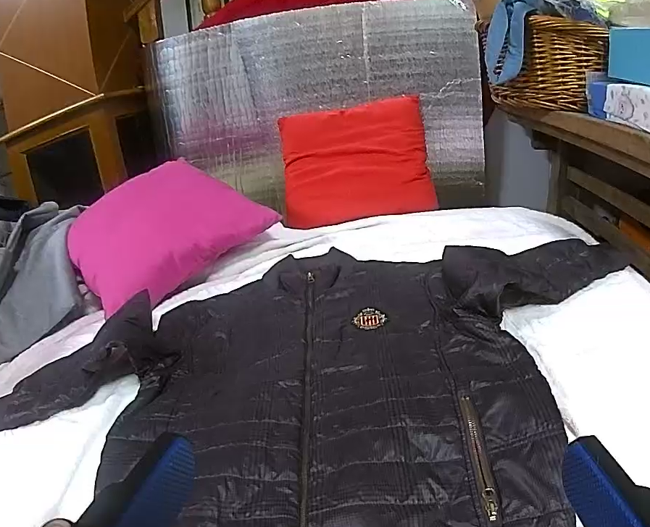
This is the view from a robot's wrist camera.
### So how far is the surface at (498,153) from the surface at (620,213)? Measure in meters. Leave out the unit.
0.413

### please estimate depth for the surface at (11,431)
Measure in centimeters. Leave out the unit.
52.2

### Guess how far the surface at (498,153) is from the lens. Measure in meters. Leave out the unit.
1.257

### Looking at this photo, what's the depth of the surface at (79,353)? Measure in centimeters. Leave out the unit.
63.7

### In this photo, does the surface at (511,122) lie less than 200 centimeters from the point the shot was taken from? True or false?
True.

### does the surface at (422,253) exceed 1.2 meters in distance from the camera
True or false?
False.

